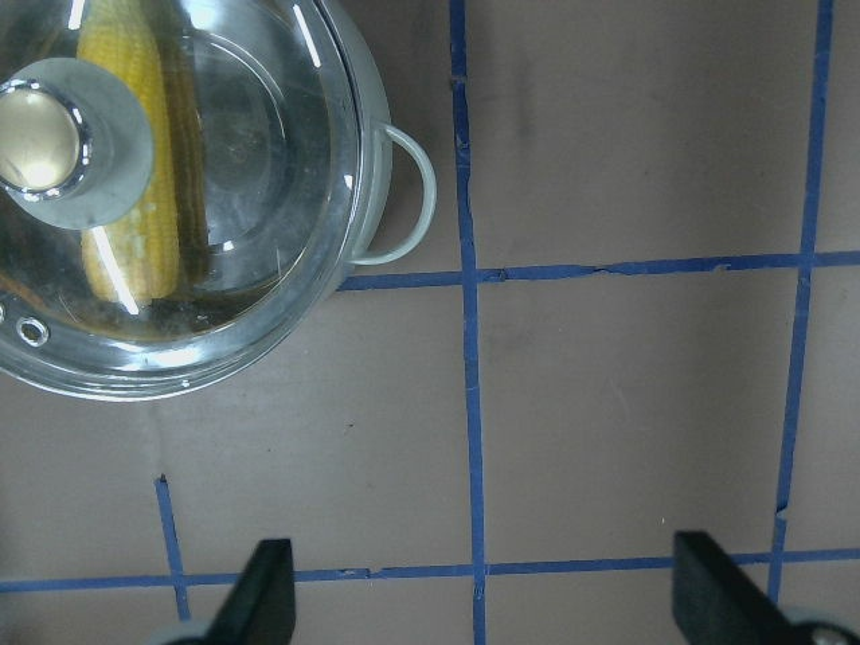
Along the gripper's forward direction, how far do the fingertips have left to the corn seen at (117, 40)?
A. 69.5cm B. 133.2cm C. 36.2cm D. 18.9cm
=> D
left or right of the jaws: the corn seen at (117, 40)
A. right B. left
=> B
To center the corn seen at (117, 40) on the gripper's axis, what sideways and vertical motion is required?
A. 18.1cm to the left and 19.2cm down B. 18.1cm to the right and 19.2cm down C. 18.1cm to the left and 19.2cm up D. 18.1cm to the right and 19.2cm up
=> C
